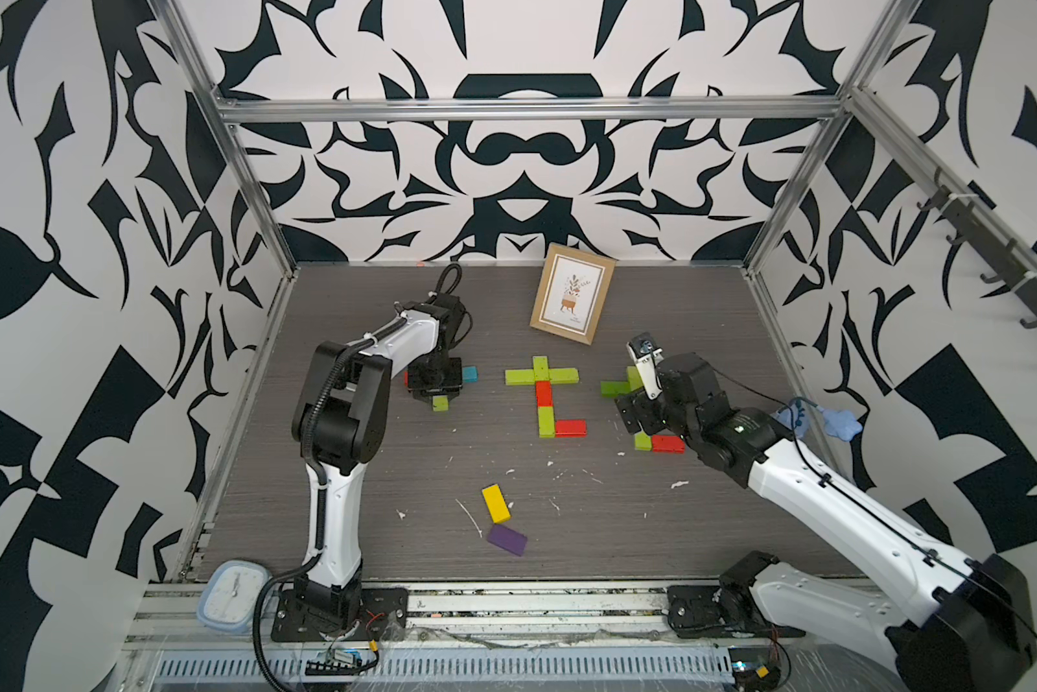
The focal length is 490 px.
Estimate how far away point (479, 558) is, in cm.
81.4
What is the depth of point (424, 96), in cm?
93.7
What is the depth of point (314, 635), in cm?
73.3
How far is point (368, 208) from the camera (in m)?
1.14
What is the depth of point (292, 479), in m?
0.58
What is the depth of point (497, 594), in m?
0.79
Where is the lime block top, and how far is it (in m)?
(512, 377), 1.011 m
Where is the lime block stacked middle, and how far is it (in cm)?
(542, 369), 102.5 cm
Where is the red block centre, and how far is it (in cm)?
(544, 391), 99.7 cm
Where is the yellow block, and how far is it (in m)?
(495, 501), 0.857 m
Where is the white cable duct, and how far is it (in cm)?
(169, 668), 71.5 cm
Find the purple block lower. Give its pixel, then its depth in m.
(504, 536), 0.836 m
